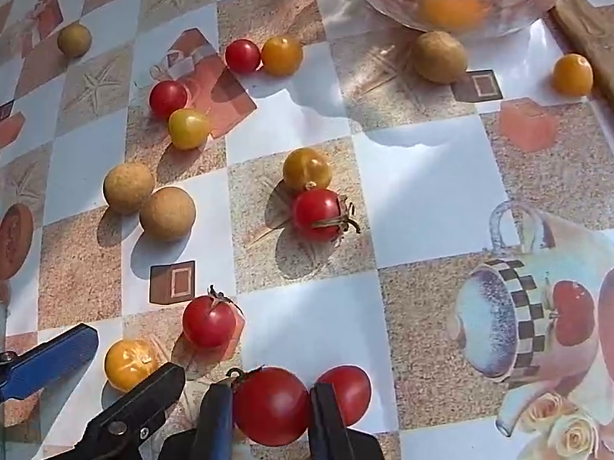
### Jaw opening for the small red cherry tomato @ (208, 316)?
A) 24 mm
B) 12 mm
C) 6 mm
A

